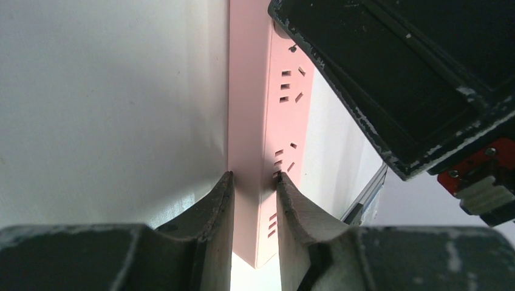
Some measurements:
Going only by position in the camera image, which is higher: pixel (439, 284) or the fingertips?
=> In the camera image, the fingertips appear higher than pixel (439, 284).
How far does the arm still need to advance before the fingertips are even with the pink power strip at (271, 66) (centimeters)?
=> Looks like 2.1 cm.
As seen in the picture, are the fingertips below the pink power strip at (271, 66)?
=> Yes.
